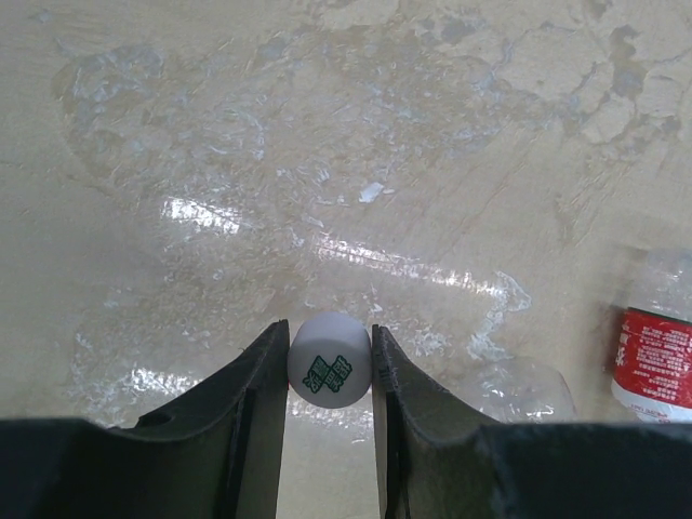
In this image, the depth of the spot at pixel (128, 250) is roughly 9.0 in.
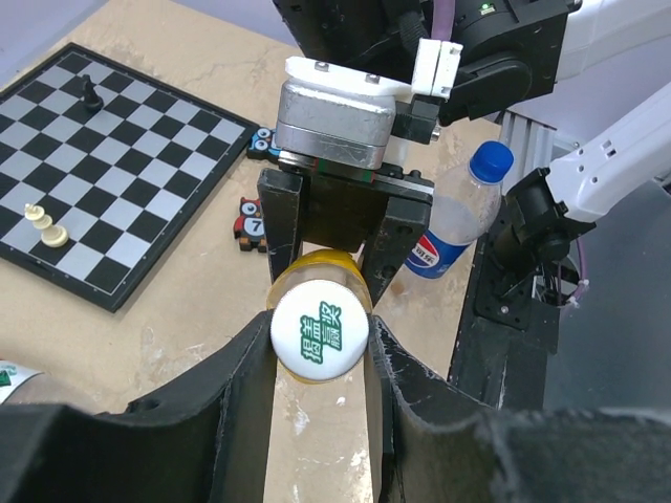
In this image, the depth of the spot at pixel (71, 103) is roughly 21.6 in.
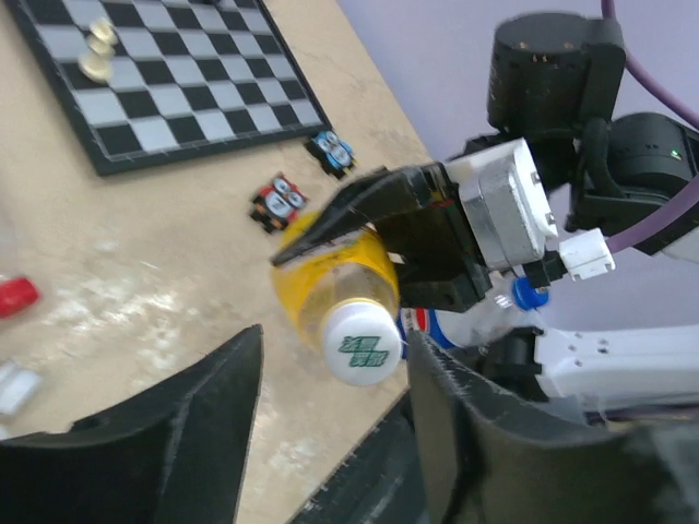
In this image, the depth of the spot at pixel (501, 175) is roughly 6.8 in.
